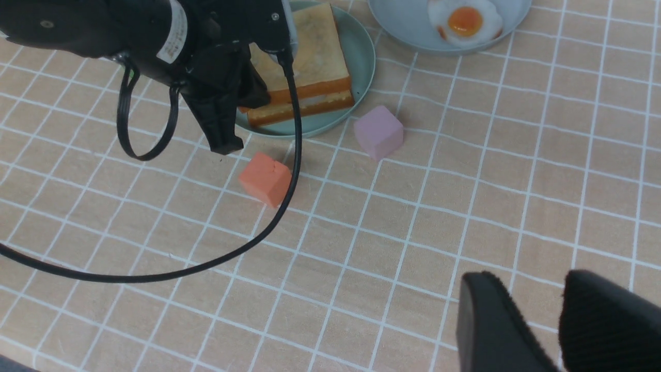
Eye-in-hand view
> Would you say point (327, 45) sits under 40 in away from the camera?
yes
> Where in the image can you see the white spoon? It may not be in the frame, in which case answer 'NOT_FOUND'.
NOT_FOUND
